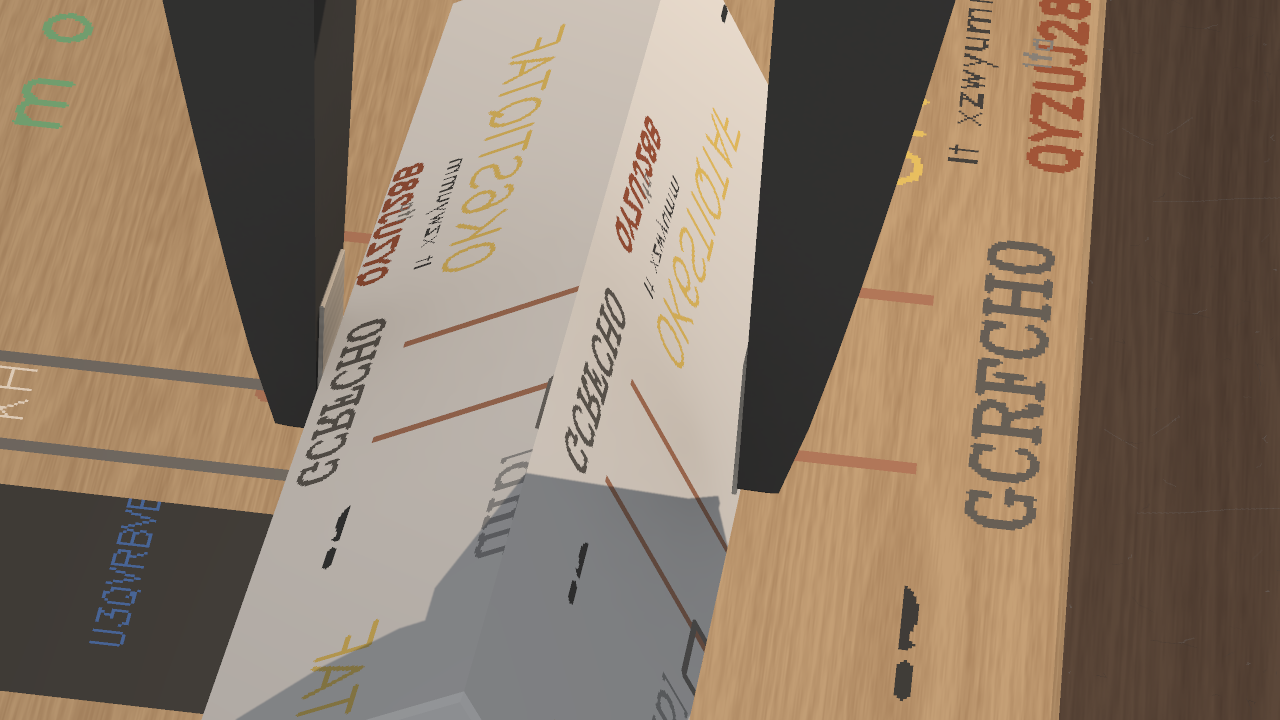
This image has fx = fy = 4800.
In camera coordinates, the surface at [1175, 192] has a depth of 233 cm.
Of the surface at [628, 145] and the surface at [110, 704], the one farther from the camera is the surface at [110, 704].
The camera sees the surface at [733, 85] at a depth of 72 cm.
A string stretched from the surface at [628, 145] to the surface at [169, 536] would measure 48 cm.
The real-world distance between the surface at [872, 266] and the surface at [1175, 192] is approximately 114 cm.
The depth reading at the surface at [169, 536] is 113 cm.
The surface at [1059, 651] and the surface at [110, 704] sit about 22 cm from each other.
